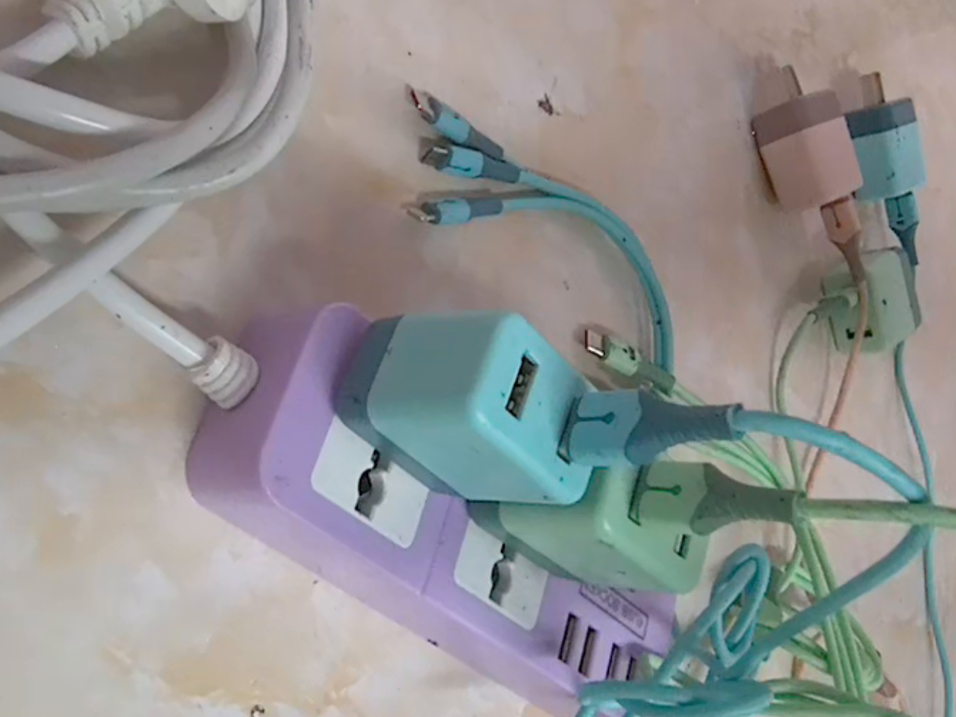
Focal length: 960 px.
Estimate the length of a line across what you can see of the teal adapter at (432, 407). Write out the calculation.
Actual span ≈ 5.2 cm
Edges: (338, 407), (572, 407)
Span in pixels = 572 − 338 = 234 px
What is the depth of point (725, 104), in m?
0.425
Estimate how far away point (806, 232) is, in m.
0.465
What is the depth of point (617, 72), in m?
0.369
